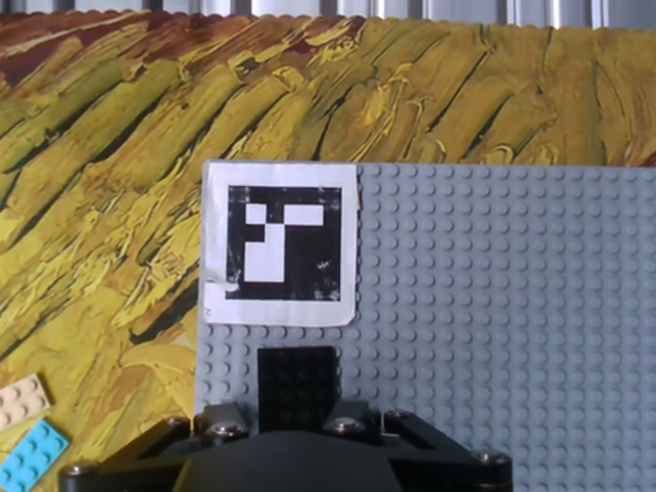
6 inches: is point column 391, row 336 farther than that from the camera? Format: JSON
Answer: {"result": true}
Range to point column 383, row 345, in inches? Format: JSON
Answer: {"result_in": 10.6}
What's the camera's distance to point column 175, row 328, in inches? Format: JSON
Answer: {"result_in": 10.4}
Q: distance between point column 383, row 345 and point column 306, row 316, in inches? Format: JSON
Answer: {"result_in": 1.4}
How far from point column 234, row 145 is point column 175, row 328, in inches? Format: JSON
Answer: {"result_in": 3.3}
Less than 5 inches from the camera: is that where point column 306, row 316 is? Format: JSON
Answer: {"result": false}
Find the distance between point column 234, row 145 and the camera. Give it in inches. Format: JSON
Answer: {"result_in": 10.7}
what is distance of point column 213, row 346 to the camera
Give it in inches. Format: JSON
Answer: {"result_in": 10.4}
